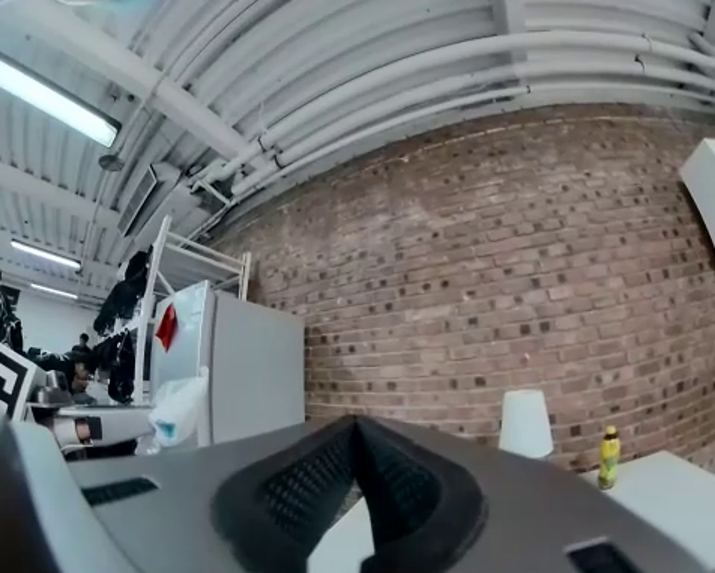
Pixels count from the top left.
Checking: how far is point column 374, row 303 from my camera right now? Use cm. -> 106.1
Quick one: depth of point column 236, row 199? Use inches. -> 64.4
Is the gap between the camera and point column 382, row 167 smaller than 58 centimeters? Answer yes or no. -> no
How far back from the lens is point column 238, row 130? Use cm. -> 150.6
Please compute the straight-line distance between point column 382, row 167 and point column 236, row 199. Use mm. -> 1154
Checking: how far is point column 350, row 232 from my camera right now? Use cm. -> 125.3
